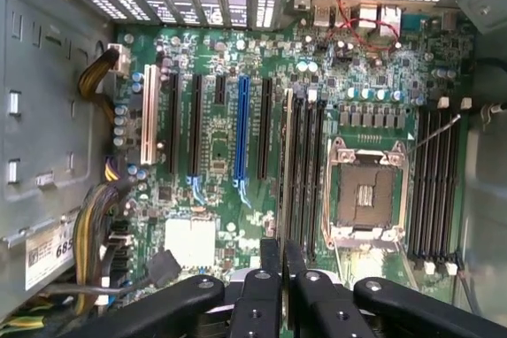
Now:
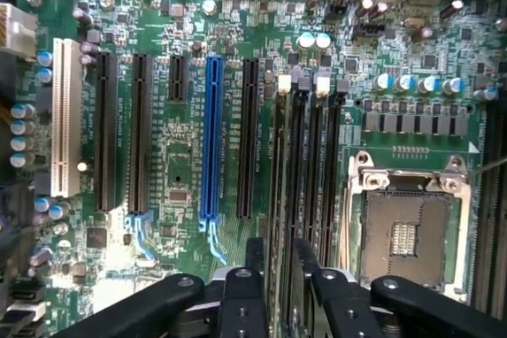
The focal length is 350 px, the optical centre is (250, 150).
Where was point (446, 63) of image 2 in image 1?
[392, 81]
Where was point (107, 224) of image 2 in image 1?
[172, 183]
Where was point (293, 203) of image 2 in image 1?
[293, 171]
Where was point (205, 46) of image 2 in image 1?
[238, 69]
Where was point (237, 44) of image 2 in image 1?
[258, 68]
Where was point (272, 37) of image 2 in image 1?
[281, 64]
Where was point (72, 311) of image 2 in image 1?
[147, 241]
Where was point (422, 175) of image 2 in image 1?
[377, 154]
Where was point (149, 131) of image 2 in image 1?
[200, 123]
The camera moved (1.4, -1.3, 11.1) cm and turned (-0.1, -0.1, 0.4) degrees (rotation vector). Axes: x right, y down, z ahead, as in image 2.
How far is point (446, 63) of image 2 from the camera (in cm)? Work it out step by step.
In image 1: (392, 81)
Lens distortion: small
Corrected for the turn = (392, 81) rotated by (0.1, 0.1, -0.4) degrees = (392, 79)
Shift in x = 392 − 446 = -54 px
Pixels from centre = 392 − 250 = 142 px
Depth = (focal length × move right − pixels from centre × move ahead) ÷ shift = (350 × 1.4 − 142 × 11.1) ÷ (-54) = (490 − 1576.2) ÷ (-54) = -1086.2 ÷ (-54) = 20.1 cm
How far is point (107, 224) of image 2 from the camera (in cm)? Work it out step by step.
In image 1: (172, 183)
Lens distortion: small
Corrected for the turn = (172, 183) rotated by (0.1, 0.1, -0.4) degrees = (173, 183)
Shift in x = 173 − 107 = 66 px
Pixels from centre = 173 − 250 = -77 px
Depth = (focal length × move right − pixels from centre × move ahead) ÷ shift = (350 × 1.4 − (-77) × 11.1) ÷ 66 = (490 − (-854.7)) ÷ 66 = 1344.7 ÷ 66 = 20.4 cm
